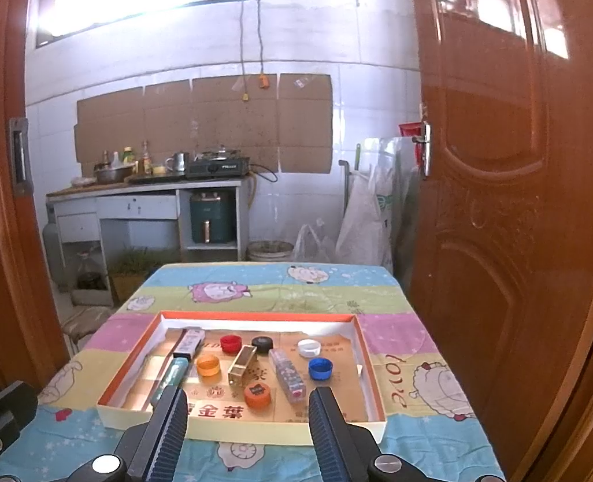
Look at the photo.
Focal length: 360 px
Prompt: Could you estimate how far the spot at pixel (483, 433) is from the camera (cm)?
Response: 31.9 centimetres

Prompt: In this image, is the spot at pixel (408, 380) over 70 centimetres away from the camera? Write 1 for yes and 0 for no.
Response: 0

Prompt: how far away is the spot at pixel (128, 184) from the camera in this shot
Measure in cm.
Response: 180.7 centimetres

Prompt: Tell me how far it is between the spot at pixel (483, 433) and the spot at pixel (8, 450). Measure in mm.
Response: 530 millimetres

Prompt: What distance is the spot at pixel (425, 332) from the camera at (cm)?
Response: 54.8 centimetres

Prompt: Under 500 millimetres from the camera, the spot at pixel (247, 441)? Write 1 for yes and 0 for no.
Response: 1

